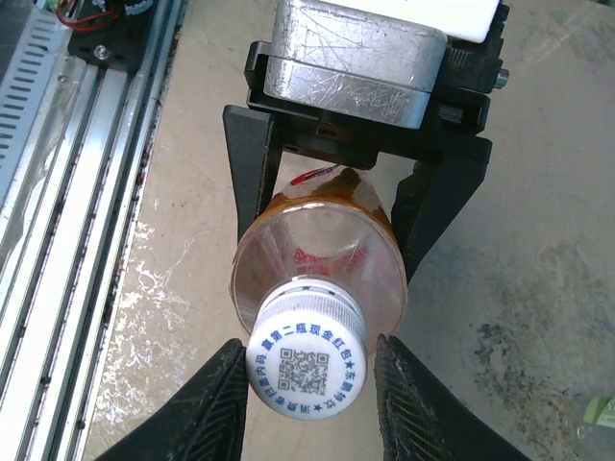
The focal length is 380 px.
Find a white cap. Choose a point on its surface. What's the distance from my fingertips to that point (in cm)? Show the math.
Where the fingertips would meet: pixel (313, 356), depth ~ 9.6 cm
White cap: pixel (306, 362), depth ~ 8.9 cm
Ahead = object depth - fingertip depth = 8.9 - 9.6 = -0.7 cm
Right of the fingertips ~ -0.2 cm
Down from the fingertips ~ -0.1 cm
Distance = sqrt(ahead**2 + right**2 + down**2) = sqrt((-0.7)**2 + (-0.2)**2 + (-0.1)**2) = 0.7 cm
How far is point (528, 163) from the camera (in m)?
0.509
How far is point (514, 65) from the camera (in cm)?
56.3
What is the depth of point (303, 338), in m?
0.088
